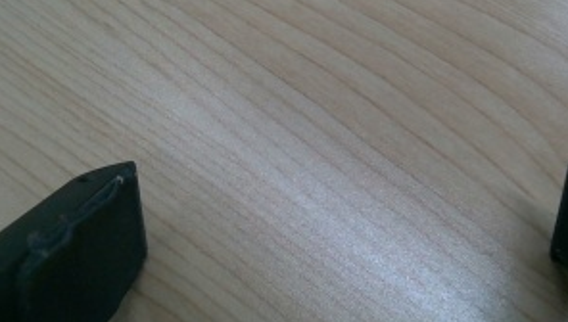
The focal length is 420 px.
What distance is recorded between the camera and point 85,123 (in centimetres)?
11.7

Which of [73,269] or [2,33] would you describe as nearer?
[73,269]

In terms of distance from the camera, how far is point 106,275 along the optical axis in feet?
0.235

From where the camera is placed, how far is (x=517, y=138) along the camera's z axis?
0.106 meters

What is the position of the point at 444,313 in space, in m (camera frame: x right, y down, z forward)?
(0.035, 0.034, 0.090)

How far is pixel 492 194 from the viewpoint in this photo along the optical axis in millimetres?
101

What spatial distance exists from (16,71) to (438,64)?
0.123m

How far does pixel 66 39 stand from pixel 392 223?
110 mm

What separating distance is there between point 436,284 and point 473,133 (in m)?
0.042

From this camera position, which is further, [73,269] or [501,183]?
[501,183]

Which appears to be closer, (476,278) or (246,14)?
(476,278)

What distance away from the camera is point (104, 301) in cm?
7.2

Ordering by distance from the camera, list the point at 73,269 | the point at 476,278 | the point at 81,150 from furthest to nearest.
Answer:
the point at 81,150, the point at 476,278, the point at 73,269

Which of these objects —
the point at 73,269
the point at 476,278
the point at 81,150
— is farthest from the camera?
the point at 81,150

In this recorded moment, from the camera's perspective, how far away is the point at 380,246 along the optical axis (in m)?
0.097

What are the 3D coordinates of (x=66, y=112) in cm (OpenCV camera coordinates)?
(-6.0, -1.4, 11.9)

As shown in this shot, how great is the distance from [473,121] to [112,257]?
92mm

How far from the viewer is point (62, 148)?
11.4 centimetres

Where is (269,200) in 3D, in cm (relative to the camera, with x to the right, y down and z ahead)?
(-0.3, 1.0, 10.4)

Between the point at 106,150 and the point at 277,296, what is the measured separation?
5.9 centimetres

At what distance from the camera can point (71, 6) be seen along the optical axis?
0.445ft

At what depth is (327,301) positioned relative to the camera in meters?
0.093

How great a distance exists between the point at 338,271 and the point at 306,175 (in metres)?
0.025
